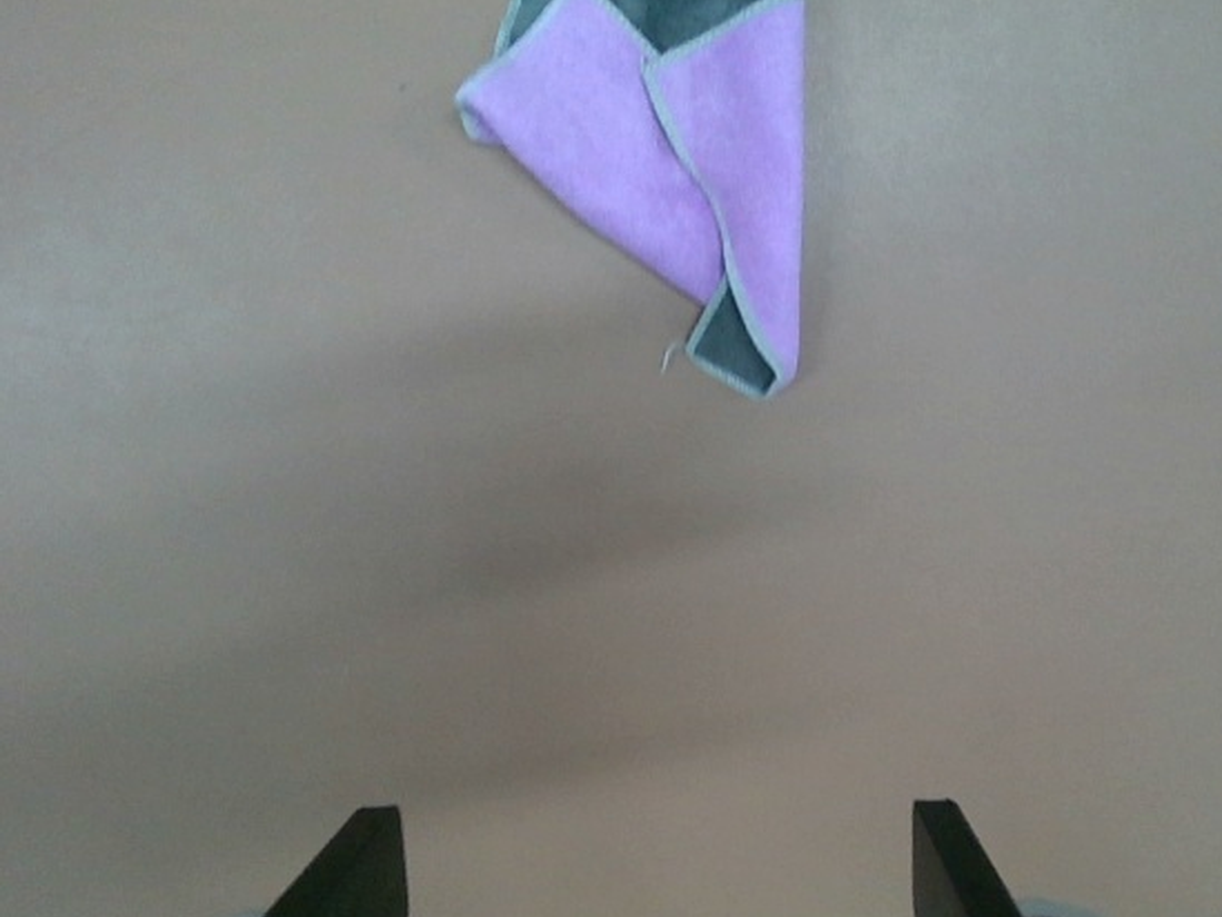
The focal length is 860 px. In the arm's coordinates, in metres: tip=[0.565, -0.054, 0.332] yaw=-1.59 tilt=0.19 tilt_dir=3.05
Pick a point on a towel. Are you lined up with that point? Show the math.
Towel: at (639, 83)
Spot straight below the gripper: (699, 423)
Gap right in the picture ≈ -0.026 m
Gap up in the picture ≈ 0.174 m
Picture right, in the arm's axes = (cos(yaw), sin(yaw)) = (cos(-1.59), sin(-1.59)) = (-0.019, -1.000)
Picture up, in the arm's axes = (-sin(yaw), cos(yaw)) = (1.000, -0.019)
Move = gap right × picture right + gap up × picture up = -0.026 × (-0.019, -1.000) + 0.174 × (1.000, -0.019) = (0.174, 0.023) m
New position = tip + move = (0.565, -0.054) + (0.174, 0.023) = (0.739, -0.031) m
Length of the move = √(0.174² + 0.023²) = 0.176 m
Lined up (within 0.02 m)? 0.176 ≥ 0.02, so no
